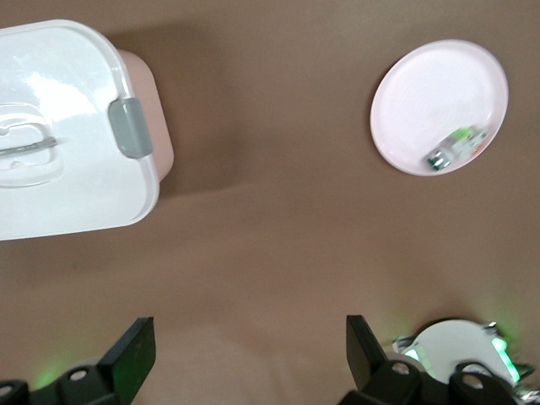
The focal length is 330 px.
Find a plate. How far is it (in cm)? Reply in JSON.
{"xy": [447, 86], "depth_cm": 46.2}
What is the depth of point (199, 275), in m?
0.627
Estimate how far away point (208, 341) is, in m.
0.690
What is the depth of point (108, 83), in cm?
35.2
